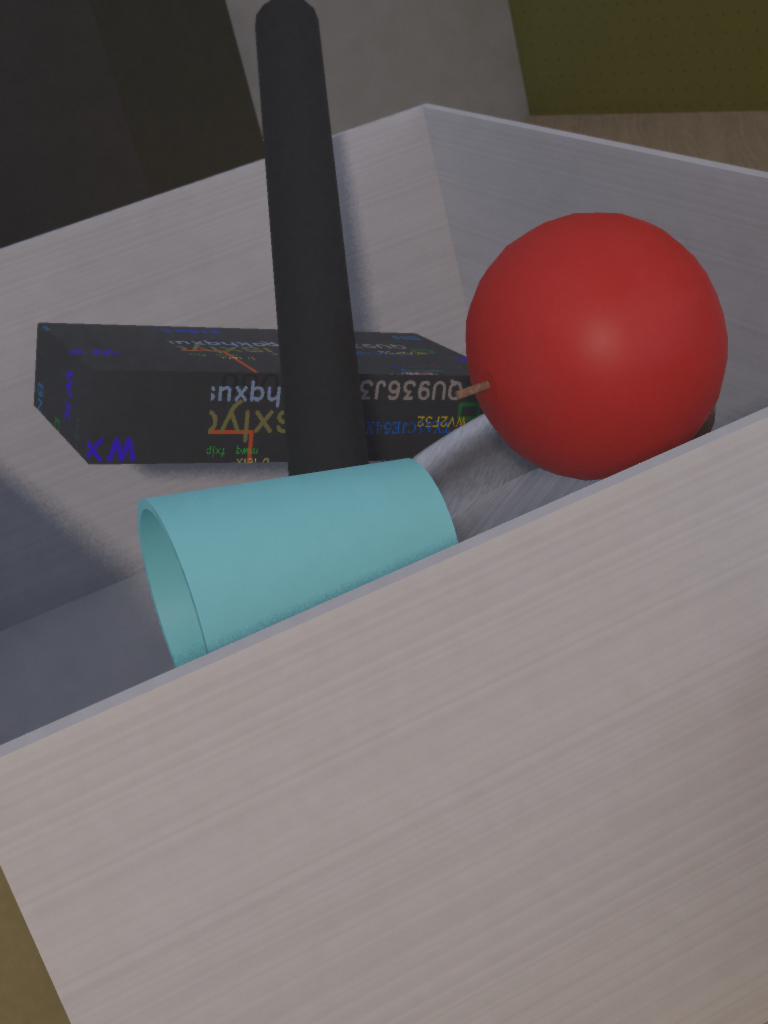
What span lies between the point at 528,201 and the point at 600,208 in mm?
60

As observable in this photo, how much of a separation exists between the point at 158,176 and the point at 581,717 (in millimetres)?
1587

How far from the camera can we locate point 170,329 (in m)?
0.621

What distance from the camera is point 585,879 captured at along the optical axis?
1.160 feet

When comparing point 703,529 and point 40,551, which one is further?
point 40,551

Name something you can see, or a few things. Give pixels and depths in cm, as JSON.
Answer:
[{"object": "cup", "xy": [281, 547], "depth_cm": 39.8}]

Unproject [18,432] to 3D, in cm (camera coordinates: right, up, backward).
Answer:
(-16.4, 3.6, -66.9)

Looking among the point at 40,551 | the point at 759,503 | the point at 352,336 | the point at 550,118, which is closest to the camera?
the point at 759,503

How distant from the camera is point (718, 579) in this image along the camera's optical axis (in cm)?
34.0

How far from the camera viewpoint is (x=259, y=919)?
0.317m

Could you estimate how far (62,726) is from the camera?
0.934 feet

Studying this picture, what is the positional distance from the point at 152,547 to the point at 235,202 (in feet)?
0.927

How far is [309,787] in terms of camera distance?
1.023 feet

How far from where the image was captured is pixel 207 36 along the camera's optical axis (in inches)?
84.01

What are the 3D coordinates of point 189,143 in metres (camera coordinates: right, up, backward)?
(-0.256, 0.486, -1.969)

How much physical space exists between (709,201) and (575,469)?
13.8 cm

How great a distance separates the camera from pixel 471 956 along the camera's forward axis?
1.136 ft

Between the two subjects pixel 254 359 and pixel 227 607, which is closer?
pixel 227 607
